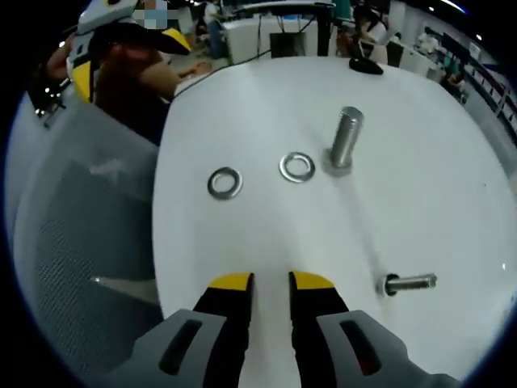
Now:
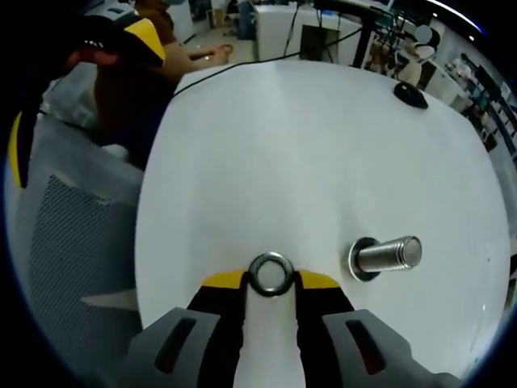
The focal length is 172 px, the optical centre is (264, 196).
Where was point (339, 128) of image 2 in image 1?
[303, 93]
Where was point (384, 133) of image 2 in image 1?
[342, 92]
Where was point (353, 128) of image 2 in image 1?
[314, 91]
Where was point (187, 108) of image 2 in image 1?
[187, 102]
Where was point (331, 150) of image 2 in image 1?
[298, 105]
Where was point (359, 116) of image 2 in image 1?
[319, 85]
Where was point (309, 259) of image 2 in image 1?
[295, 165]
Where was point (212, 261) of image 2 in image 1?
[219, 182]
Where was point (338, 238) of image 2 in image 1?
[315, 151]
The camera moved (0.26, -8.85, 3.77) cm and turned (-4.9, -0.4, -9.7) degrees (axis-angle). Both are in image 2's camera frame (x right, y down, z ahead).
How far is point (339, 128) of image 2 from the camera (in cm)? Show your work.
In image 1: (303, 93)
Lens distortion: too large to triangulate
Estimated depth ≈ 17.9 cm
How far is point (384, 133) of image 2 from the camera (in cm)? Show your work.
In image 1: (342, 92)
Lens distortion: too large to triangulate
Estimated depth ≈ 17.8 cm
